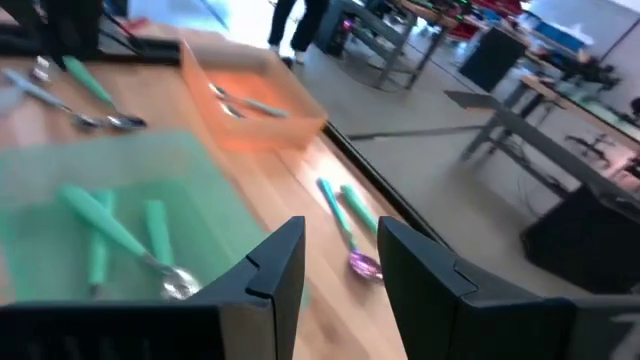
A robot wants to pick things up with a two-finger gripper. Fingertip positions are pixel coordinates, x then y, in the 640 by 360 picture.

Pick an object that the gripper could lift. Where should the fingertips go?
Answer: [[342, 264], [377, 270]]

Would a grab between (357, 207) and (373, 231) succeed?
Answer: No

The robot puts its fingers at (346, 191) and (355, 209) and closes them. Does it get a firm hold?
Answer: No

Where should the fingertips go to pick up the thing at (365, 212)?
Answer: [[330, 195], [358, 190]]

